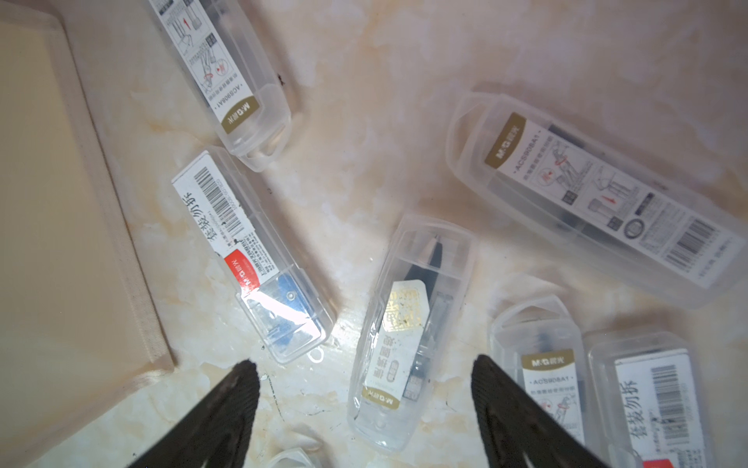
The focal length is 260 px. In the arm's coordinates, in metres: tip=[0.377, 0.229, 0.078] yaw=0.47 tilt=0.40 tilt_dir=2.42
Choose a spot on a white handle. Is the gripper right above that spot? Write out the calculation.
White handle: at (549, 303)
Where the gripper would land: (382, 312)
Offset right in the image ≈ 0.093 m
Offset up in the image ≈ 0.006 m
Image right, in the arm's axes = (cos(yaw), sin(yaw)) = (cos(0.47), sin(0.47)) = (0.892, 0.453)
Image up, in the arm's axes = (-sin(yaw), cos(yaw)) = (-0.453, 0.892)
Move = offset right * image right + offset up * image up = 0.093 * (0.892, 0.453) + 0.006 * (-0.453, 0.892) = (0.080, 0.047) m
Goal = tip + move = (0.377, 0.229) + (0.080, 0.047) = (0.457, 0.276) m
Length of the move = sqrt(0.080^2 + 0.047^2) = 0.093 m
Lined up (within 0.02 m)? 0.093 >= 0.02, so no
